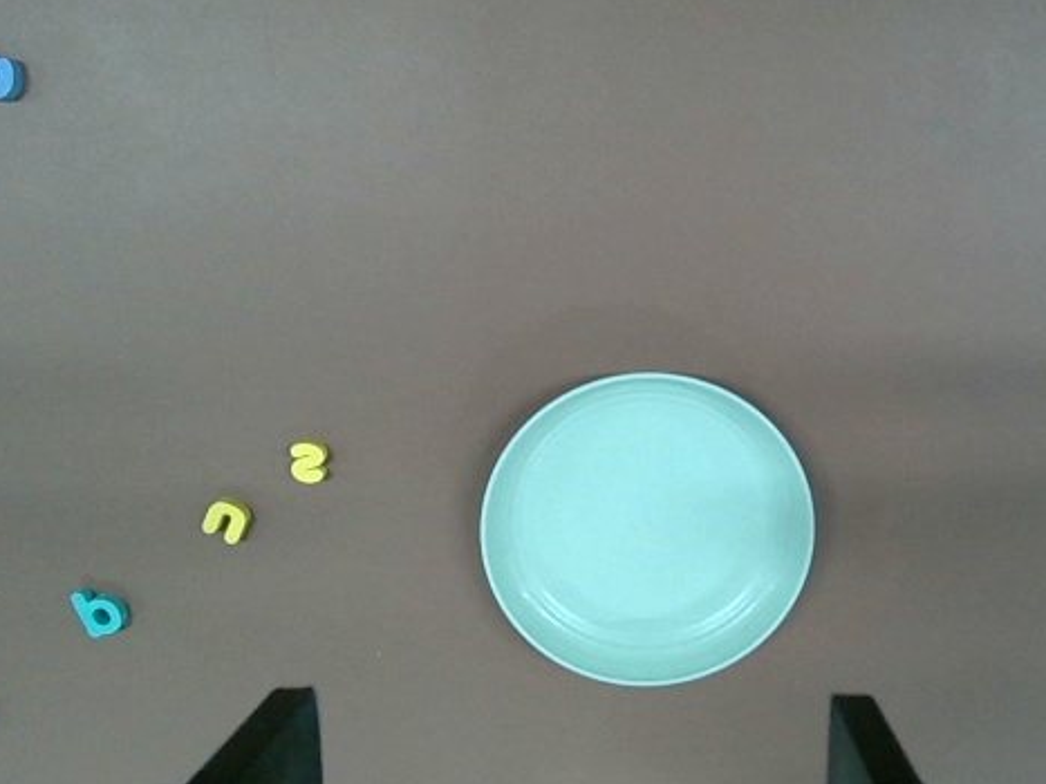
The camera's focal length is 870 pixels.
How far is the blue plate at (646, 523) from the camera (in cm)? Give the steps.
True span ≈ 19.7 cm
Edges: (482, 529), (814, 529)
Apparent span = 814 − 482 = 332 px
Depth = focal length × true span ÷ apparent span = 870 × 19.7 ÷ 332 = 51.6 cm
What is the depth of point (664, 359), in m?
0.514
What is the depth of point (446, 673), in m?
0.558
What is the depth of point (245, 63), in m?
0.473
